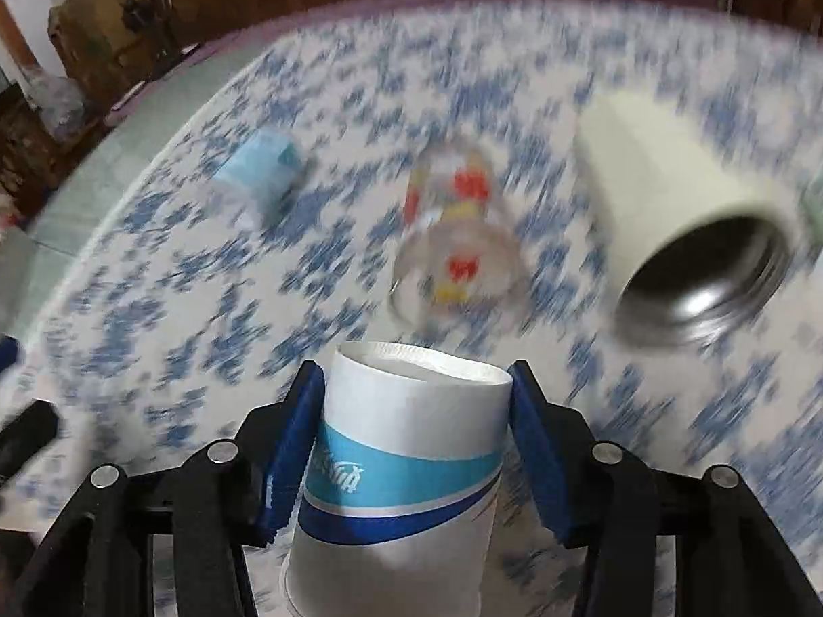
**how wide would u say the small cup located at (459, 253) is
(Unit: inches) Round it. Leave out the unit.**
2

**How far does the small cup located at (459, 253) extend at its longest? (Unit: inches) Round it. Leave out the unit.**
4

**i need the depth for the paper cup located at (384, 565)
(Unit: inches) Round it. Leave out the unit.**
3

